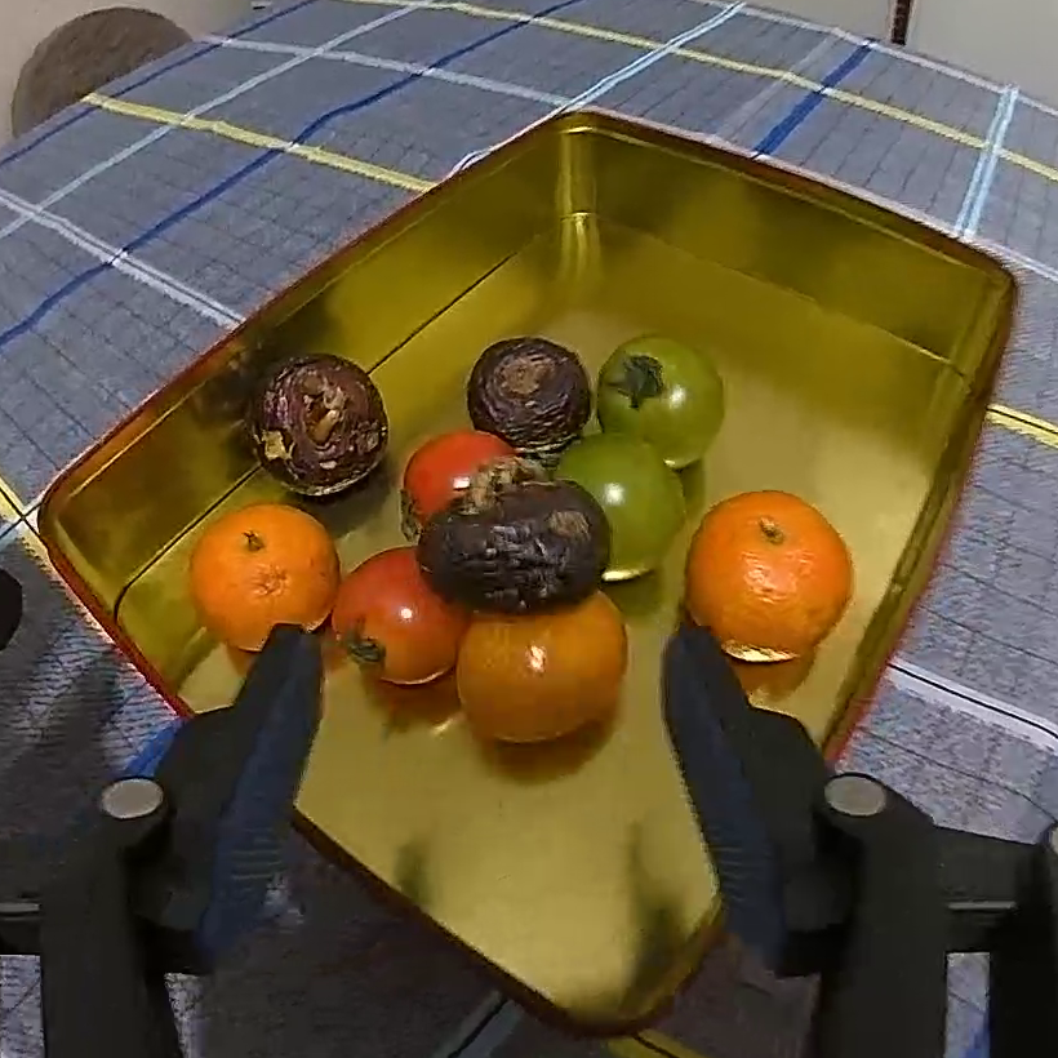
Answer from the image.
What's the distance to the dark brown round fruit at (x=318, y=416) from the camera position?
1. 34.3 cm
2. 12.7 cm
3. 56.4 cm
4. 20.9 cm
4
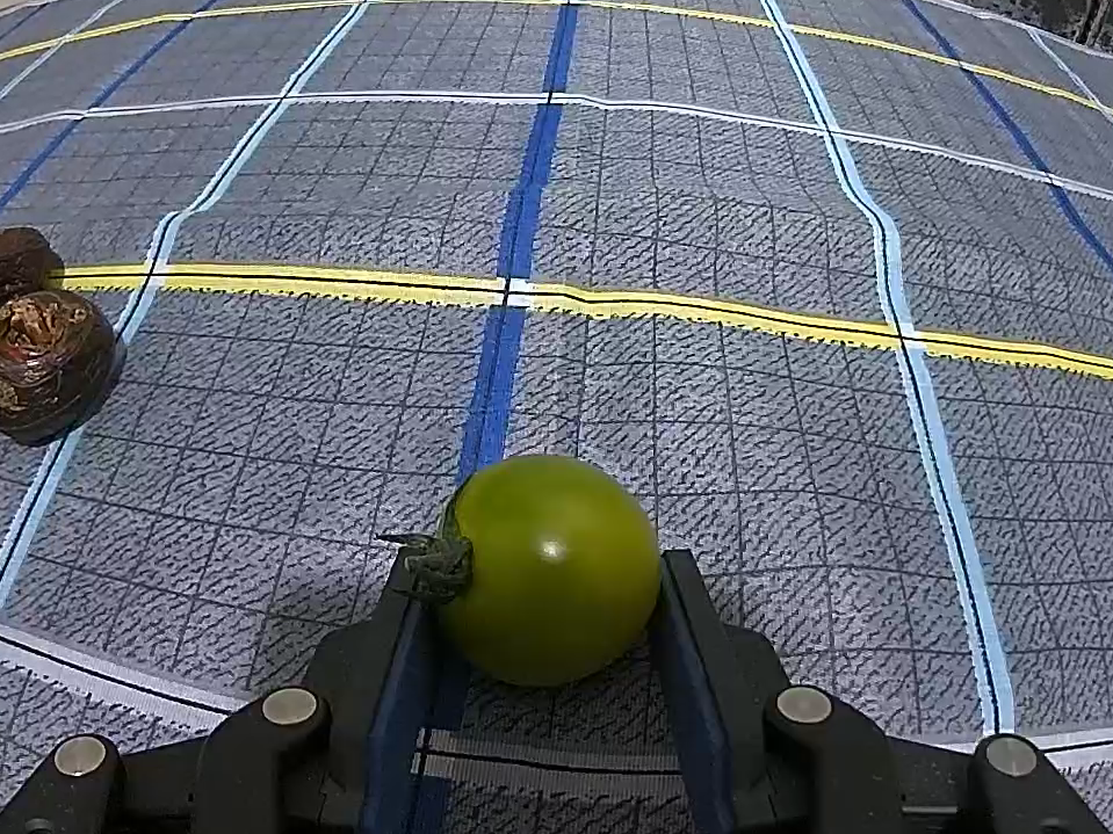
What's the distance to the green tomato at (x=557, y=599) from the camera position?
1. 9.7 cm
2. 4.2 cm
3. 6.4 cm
1
